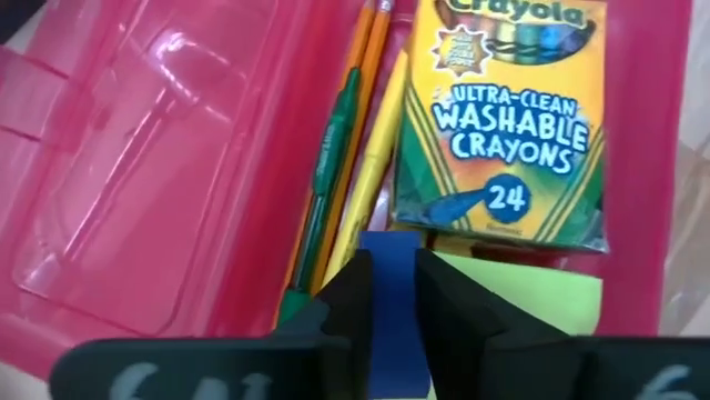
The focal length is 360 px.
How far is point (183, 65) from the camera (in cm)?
18.8
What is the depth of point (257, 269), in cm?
15.9
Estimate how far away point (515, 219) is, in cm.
11.8
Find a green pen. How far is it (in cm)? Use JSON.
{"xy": [334, 145], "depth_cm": 15.1}
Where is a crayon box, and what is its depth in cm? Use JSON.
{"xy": [499, 179], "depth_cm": 12.0}
